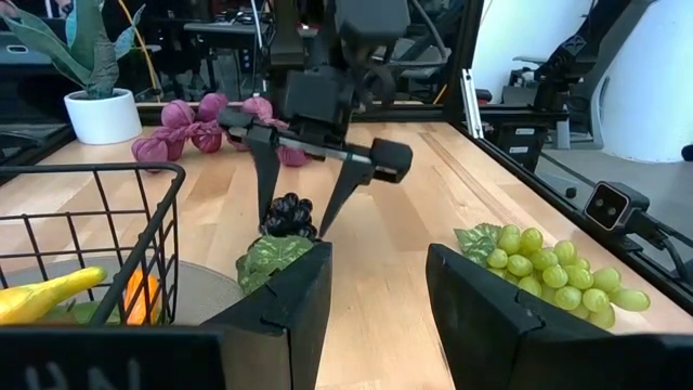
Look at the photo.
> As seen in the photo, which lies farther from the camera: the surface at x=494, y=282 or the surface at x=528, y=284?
The surface at x=528, y=284.
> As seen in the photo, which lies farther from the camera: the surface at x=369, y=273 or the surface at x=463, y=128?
The surface at x=463, y=128.
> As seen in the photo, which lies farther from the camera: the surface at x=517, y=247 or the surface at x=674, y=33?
The surface at x=674, y=33.
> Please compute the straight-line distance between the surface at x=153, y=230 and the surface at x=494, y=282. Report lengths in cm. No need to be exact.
16 centimetres.
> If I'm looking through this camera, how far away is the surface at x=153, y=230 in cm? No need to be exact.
17 centimetres.
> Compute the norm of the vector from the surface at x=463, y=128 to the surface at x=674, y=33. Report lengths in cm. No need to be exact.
342 centimetres.
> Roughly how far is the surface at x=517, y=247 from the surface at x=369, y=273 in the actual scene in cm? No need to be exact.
14 centimetres.
